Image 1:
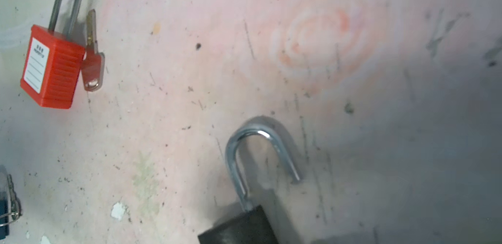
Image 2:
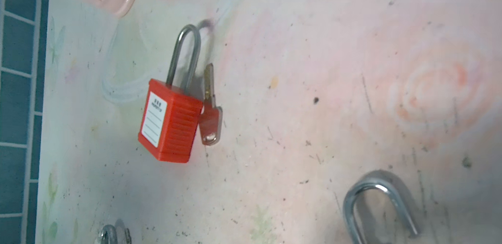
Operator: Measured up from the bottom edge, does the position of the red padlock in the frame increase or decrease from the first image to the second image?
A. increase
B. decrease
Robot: B.
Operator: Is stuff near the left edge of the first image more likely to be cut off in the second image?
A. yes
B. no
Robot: B.
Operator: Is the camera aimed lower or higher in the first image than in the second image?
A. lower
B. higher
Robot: A.
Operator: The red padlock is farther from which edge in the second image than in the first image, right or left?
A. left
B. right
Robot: A.
